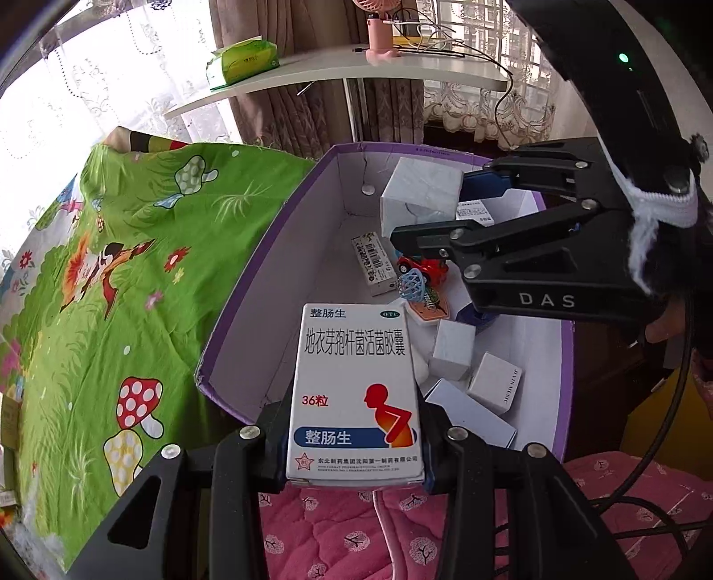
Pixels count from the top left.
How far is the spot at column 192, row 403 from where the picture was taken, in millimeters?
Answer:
165 mm
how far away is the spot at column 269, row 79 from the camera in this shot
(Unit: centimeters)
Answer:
31.2 cm
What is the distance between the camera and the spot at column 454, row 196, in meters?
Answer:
0.126 m
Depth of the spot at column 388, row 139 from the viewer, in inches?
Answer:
49.4 in
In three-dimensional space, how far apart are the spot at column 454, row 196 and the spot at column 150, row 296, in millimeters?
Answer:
269 mm
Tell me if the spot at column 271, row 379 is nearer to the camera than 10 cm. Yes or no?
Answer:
no
